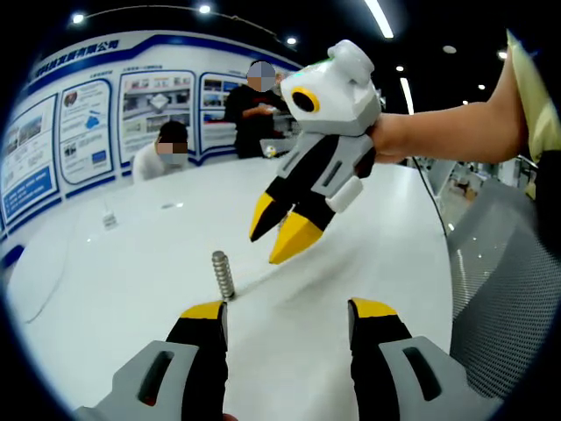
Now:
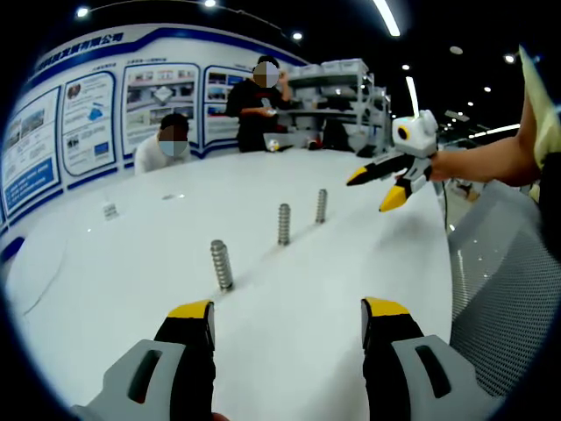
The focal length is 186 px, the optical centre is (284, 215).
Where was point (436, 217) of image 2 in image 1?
[434, 217]
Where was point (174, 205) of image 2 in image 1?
[173, 214]
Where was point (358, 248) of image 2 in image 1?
[358, 253]
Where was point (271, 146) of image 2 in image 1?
[268, 153]
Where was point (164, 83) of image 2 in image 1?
[160, 91]
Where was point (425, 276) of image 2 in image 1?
[426, 278]
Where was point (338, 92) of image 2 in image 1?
hidden
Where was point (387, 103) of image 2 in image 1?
[383, 105]
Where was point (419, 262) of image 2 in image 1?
[419, 264]
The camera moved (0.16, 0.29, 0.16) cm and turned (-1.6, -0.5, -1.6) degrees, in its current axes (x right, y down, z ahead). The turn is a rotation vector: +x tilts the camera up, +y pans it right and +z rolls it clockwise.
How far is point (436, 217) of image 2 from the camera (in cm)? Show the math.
Match in image 1: (434, 217)
Lens distortion: too large to triangulate
Depth ≈ 35.9 cm
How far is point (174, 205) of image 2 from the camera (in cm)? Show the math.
Match in image 1: (173, 214)
Lens distortion: too large to triangulate
Depth ≈ 37.6 cm
